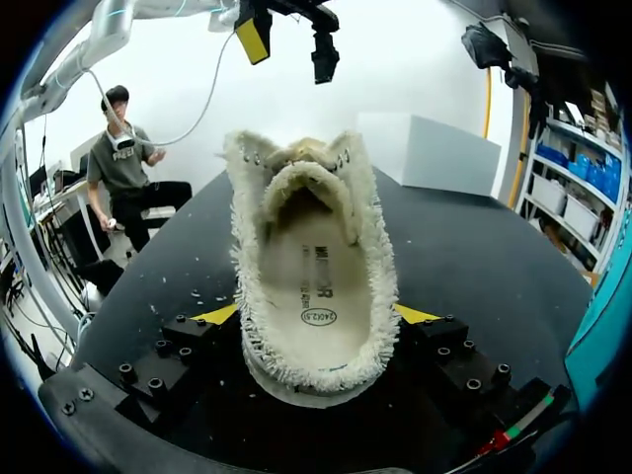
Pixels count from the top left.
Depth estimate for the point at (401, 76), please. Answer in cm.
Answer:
roughly 114.7 cm
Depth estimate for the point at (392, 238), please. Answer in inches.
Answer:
roughly 8.2 in
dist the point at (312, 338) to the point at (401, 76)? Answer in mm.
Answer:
roughly 1752 mm
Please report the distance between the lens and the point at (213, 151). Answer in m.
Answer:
roughly 1.358 m
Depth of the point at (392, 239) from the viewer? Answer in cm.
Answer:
roughly 20.7 cm
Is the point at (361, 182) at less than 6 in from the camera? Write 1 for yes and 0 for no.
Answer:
1
